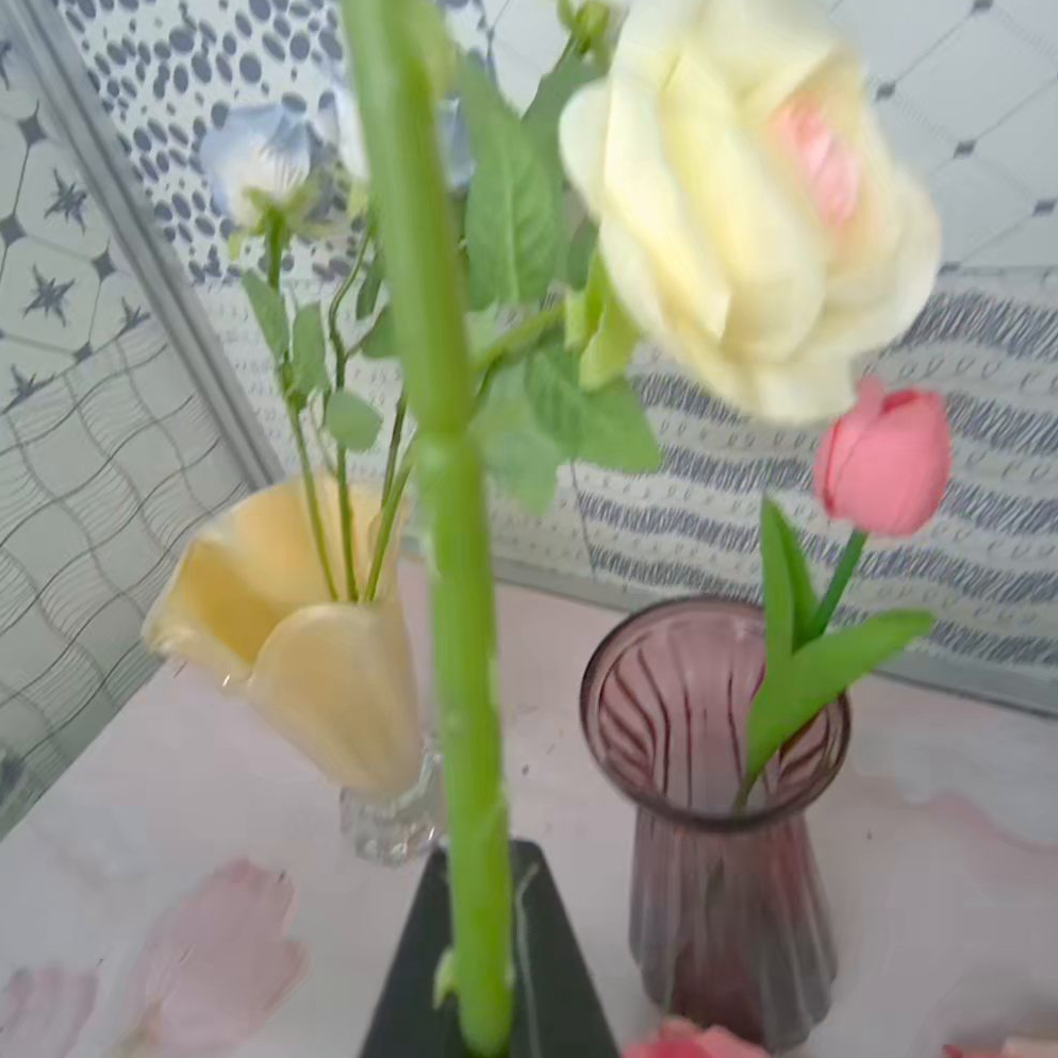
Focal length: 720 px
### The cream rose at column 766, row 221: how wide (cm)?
8 centimeters.

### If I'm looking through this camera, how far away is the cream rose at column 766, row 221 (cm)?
15 centimeters.

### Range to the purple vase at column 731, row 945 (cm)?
31 centimeters.

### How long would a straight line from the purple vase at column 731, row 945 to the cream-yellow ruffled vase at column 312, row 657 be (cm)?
22 centimeters.

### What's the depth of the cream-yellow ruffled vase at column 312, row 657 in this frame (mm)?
354 millimeters.

